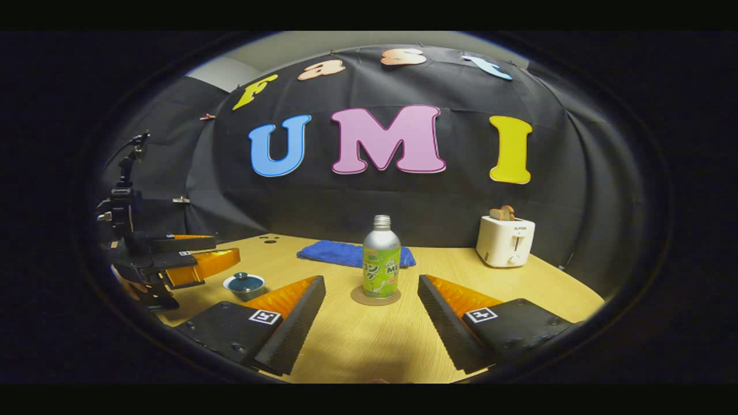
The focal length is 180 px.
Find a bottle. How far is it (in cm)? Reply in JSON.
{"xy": [380, 264], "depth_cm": 29.6}
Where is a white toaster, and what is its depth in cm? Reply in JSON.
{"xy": [505, 235], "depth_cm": 38.0}
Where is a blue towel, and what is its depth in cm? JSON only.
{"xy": [326, 251], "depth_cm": 54.9}
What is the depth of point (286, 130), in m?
0.577
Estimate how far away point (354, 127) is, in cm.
53.0
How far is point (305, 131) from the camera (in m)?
0.571
